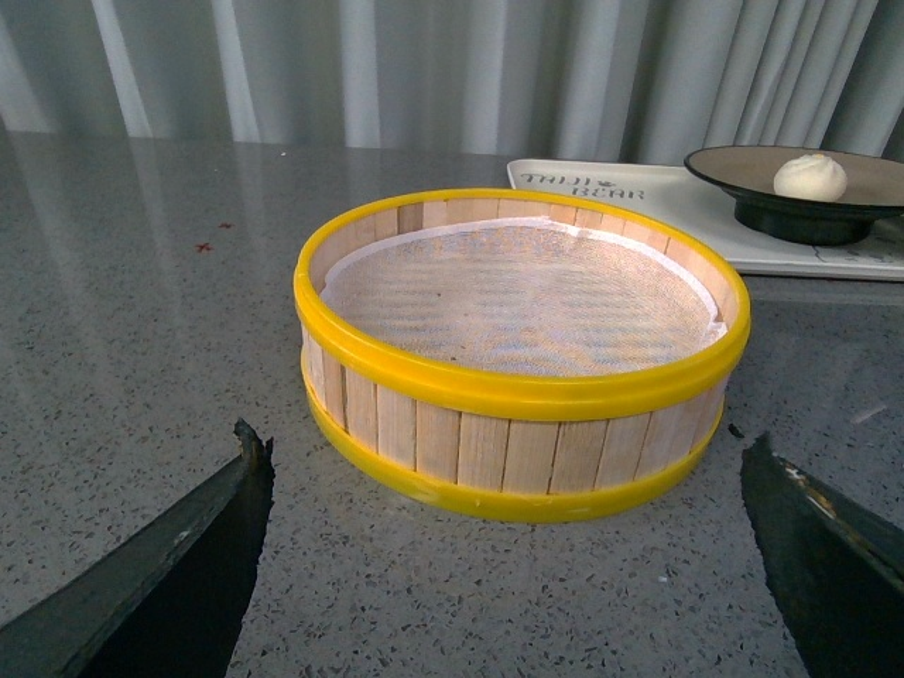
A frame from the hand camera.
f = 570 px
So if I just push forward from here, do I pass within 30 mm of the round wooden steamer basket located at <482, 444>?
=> No.
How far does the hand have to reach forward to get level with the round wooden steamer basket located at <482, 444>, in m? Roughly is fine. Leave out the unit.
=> 0.08
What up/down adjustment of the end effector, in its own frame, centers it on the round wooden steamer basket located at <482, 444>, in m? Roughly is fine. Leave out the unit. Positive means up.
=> -0.06
